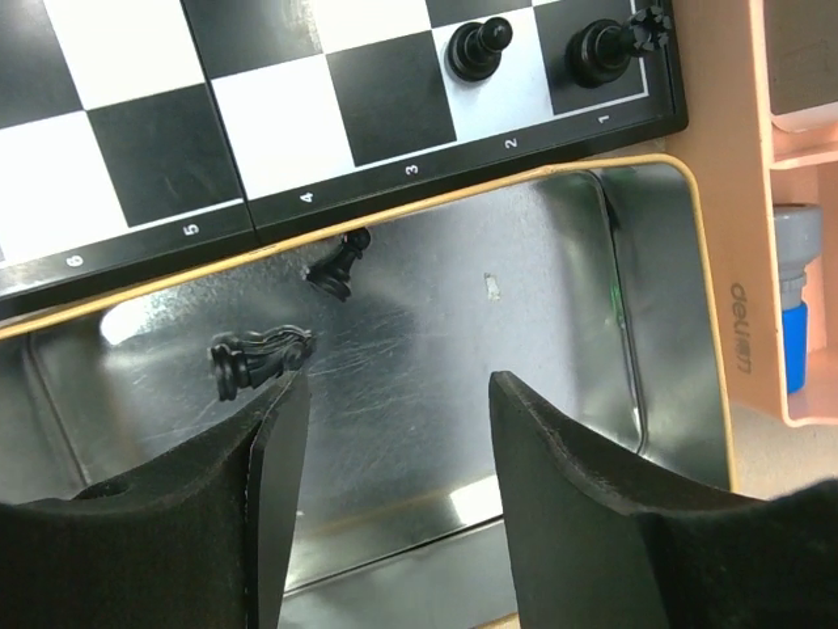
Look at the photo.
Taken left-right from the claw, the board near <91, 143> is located 8.1cm left.
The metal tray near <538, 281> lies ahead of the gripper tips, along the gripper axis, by 5.1cm.
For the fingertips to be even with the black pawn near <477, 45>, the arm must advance 7.4cm.
